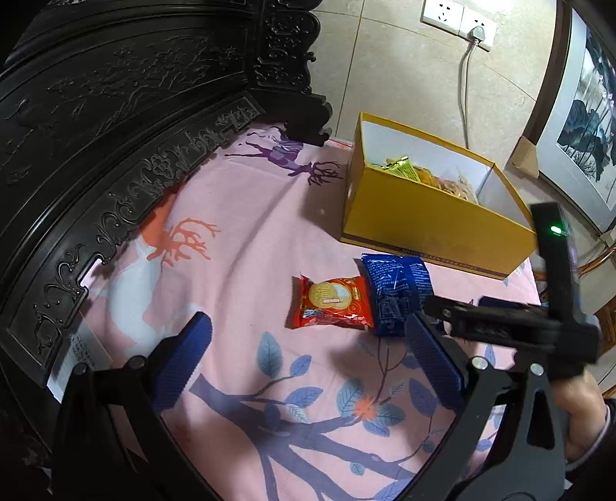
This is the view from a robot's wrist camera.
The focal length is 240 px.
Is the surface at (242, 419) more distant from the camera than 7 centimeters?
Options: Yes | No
Yes

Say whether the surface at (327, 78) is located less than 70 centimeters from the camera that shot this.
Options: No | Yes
Yes

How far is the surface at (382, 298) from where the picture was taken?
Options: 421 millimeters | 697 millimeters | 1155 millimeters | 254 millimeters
254 millimeters

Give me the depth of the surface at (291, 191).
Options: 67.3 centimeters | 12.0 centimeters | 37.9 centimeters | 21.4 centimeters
37.9 centimeters

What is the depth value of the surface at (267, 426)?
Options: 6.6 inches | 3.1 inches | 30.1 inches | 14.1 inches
6.6 inches

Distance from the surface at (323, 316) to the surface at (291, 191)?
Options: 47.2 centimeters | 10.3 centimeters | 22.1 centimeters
22.1 centimeters

